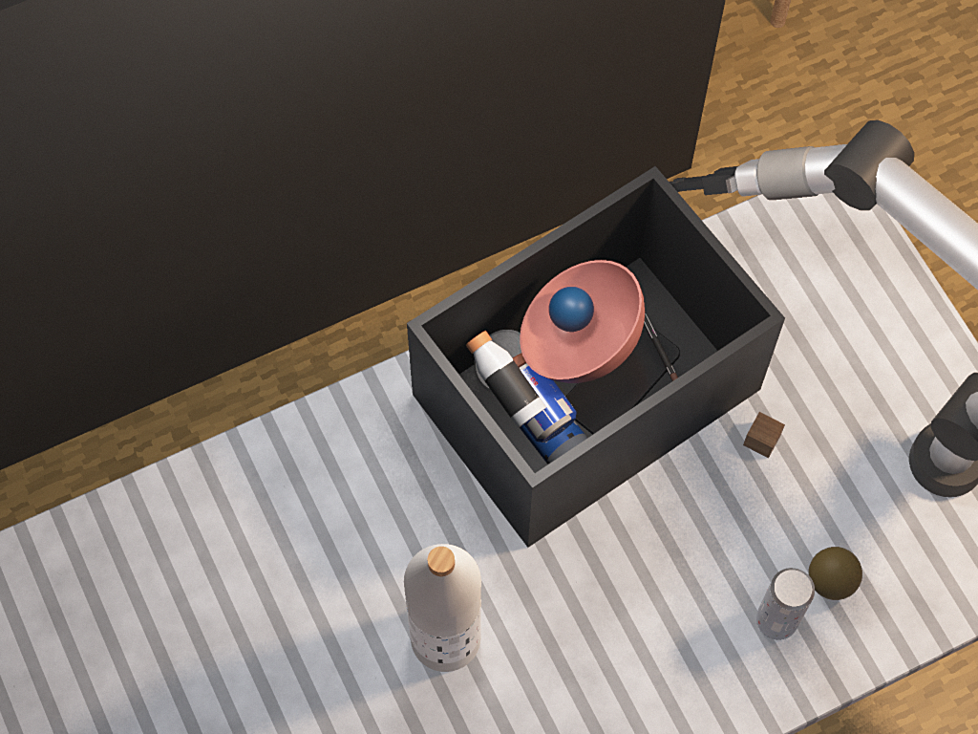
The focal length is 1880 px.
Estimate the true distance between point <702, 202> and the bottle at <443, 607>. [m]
Roughly 1.38 m in a straight line.

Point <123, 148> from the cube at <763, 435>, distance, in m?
Just about 0.91 m.

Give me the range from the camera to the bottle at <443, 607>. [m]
That's 2.11 m.

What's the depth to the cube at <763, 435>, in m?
Looks like 2.42 m.

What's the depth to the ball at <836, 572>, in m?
Close to 2.32 m.

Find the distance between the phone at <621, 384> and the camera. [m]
I'd estimate 2.41 m.

